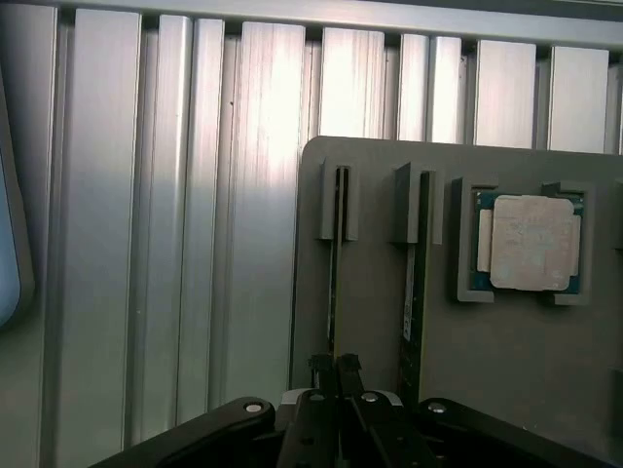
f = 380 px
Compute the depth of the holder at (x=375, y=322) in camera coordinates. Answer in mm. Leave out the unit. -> 185
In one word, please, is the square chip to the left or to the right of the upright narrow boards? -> Right
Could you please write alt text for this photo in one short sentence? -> A black gripper reaches over a grey tray of computer parts on a ridged metal surface.
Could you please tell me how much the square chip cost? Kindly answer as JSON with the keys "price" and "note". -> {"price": null, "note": "The photo does not show what the chip cost, so I can't tell."}
